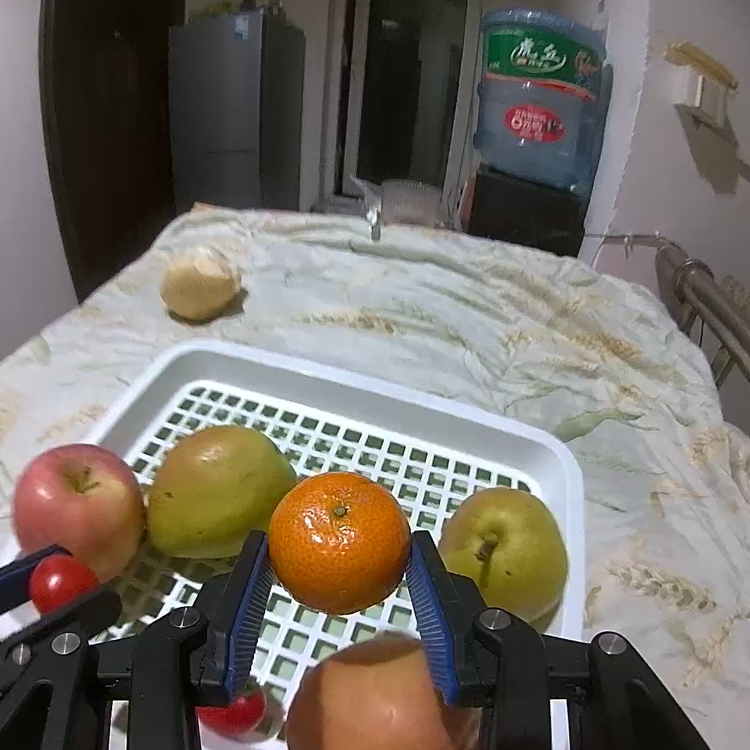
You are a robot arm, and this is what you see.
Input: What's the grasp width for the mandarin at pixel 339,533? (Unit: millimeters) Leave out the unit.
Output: 40
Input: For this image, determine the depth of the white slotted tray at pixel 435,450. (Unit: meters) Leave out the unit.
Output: 0.270
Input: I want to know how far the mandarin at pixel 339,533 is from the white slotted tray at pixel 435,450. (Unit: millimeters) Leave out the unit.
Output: 182
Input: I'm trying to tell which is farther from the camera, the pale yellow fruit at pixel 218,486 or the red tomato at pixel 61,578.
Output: pale yellow fruit
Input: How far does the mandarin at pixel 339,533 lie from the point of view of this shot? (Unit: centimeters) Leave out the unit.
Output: 10.2
